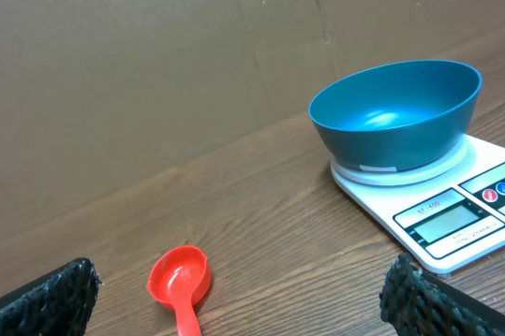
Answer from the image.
gap fingertips the red scoop	25.3 cm
gap fingertips the white scale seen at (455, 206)	25.9 cm
gap fingertips the blue bowl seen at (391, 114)	36.5 cm
